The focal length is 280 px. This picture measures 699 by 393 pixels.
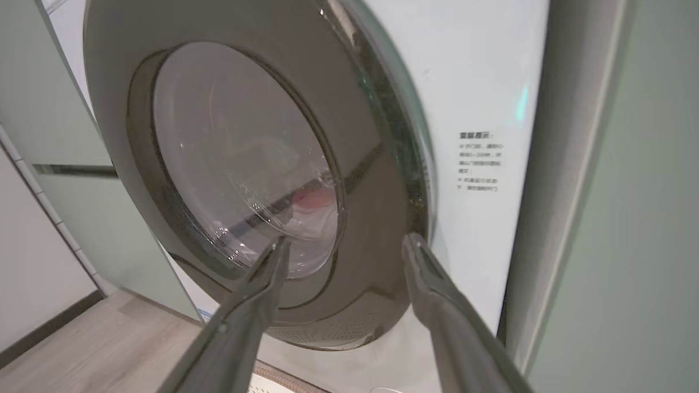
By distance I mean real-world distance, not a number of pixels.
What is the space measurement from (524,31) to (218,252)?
45.3 cm

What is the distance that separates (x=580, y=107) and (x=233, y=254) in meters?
0.443

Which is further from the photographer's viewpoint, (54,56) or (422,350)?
(54,56)

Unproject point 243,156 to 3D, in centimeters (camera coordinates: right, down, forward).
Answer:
(-13.4, -5.0, 35.0)

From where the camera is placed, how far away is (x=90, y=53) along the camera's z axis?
0.310 metres

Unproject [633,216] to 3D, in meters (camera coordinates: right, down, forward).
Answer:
(0.202, 0.014, 0.194)

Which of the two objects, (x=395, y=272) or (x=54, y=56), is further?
(x=54, y=56)

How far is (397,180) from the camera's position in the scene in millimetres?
225

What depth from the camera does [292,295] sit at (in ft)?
1.198

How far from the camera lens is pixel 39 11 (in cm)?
37.8

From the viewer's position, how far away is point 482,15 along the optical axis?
17.2 cm

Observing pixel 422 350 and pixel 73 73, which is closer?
pixel 422 350

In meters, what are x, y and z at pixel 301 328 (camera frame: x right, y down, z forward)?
(-0.065, 0.179, 0.375)

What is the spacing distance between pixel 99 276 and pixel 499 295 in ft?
4.199

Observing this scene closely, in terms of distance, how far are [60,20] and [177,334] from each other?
0.771 meters

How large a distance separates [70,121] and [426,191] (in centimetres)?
62.9

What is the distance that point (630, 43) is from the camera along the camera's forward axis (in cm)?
15.5

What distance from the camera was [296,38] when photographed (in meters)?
0.207

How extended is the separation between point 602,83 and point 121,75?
1.516 ft

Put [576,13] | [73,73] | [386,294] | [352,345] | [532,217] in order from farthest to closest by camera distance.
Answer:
[73,73]
[352,345]
[386,294]
[532,217]
[576,13]

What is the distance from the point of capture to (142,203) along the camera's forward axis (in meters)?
0.426

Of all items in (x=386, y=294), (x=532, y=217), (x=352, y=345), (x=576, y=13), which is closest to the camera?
(x=576, y=13)

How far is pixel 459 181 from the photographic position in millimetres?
226
